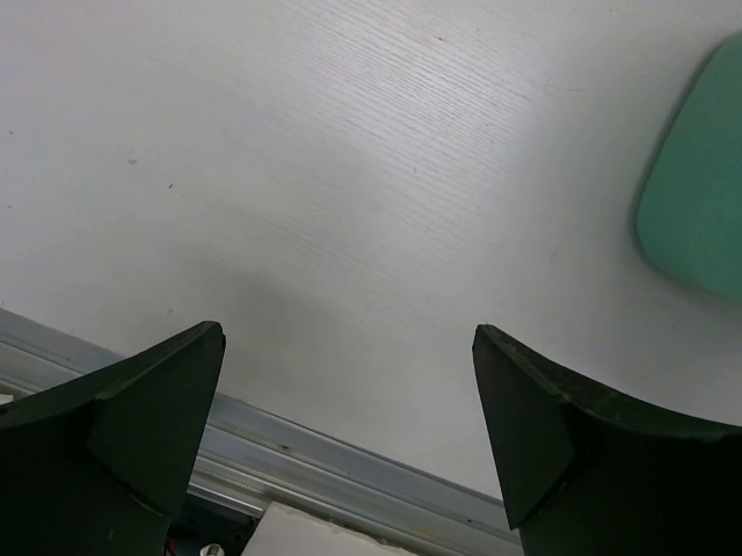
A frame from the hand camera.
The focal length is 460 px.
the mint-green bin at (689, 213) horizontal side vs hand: Right
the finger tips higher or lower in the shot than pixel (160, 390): Higher
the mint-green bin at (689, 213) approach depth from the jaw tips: 5 inches
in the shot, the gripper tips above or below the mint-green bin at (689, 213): Below
